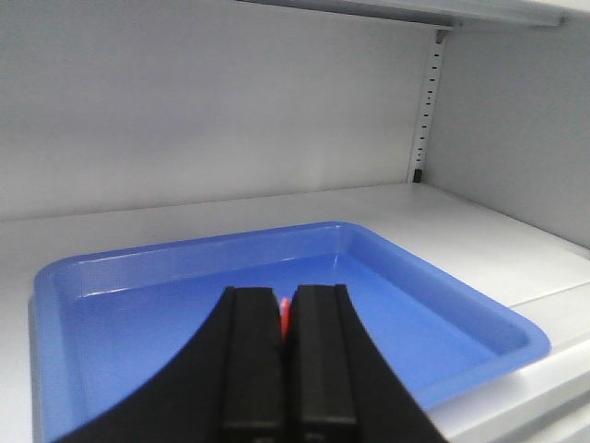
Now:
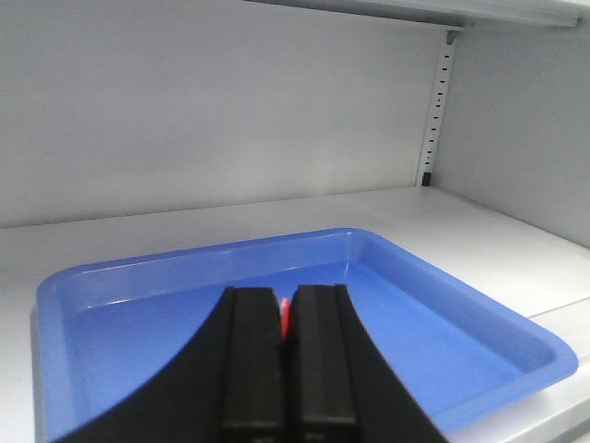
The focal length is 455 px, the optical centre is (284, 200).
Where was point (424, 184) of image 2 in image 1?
[415, 180]
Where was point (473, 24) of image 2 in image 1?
[461, 24]
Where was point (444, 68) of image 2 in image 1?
[434, 67]
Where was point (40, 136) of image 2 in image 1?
[38, 132]
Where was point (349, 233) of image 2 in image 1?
[339, 227]
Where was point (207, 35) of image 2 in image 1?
[202, 34]
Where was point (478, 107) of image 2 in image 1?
[468, 105]
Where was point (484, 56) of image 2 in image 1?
[473, 55]
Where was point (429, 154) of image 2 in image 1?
[419, 151]
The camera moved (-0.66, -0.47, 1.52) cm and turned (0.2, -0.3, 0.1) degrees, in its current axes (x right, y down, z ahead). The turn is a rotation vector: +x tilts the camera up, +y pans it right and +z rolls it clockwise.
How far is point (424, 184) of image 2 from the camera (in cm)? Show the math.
Same point in image 1: (415, 180)
Lens distortion: small
With the camera's turn undone = (415, 180) rotated by (-0.2, 0.3, -0.1) degrees = (418, 181)
Parallax in x = 418 − 424 = -6 px, too small to triangulate
Depth ≈ 79.6 cm
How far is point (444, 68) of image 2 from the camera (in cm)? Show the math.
Same point in image 1: (434, 67)
Lens distortion: small
With the camera's turn undone = (434, 67) rotated by (-0.2, 0.3, -0.1) degrees = (436, 68)
Parallax in x = 436 − 444 = -8 px, too small to triangulate
Depth ≈ 73.6 cm
